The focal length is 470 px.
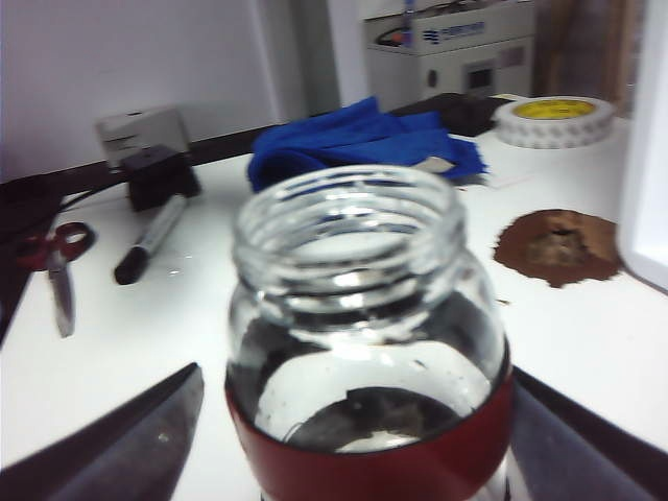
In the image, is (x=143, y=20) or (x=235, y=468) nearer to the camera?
(x=235, y=468)

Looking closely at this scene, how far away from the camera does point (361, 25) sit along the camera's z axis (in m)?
1.816

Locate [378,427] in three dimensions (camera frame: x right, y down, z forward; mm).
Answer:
(7, 31, 84)

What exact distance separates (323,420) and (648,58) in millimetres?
233

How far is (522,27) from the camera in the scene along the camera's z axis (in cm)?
156.6

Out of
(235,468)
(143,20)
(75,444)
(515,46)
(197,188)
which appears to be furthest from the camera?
(143,20)

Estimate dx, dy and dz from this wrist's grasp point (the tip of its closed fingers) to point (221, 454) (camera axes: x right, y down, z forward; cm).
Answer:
(-3.9, 4.6, 9.9)

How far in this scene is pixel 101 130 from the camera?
285.0 centimetres

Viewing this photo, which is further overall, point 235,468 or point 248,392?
point 235,468

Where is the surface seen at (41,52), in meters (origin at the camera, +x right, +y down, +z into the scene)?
(-1.676, -1.106, 2.667)

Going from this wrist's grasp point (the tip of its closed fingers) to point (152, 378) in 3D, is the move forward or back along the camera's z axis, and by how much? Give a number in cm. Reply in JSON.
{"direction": "forward", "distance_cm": 15.2}

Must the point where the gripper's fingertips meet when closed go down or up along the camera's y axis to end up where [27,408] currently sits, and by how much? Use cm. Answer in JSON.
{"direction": "down", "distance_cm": 4.3}

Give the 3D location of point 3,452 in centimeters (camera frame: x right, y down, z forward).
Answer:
(-15.4, 9.3, 21.7)

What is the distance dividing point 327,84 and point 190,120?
95.9 centimetres

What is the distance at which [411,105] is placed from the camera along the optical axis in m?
0.620

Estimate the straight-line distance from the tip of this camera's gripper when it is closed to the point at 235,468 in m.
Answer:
0.110

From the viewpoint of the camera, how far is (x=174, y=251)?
0.375 meters

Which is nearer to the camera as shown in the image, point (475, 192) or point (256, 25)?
point (475, 192)

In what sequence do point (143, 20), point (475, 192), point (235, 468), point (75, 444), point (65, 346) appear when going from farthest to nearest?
point (143, 20), point (475, 192), point (65, 346), point (235, 468), point (75, 444)

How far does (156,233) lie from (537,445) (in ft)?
1.171

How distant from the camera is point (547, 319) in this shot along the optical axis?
0.241m

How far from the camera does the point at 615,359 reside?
0.697 feet

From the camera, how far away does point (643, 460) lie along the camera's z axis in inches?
2.63

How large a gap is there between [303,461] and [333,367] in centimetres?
1.7

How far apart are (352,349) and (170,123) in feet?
10.546

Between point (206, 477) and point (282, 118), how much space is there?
338.7cm

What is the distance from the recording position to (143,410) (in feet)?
0.294
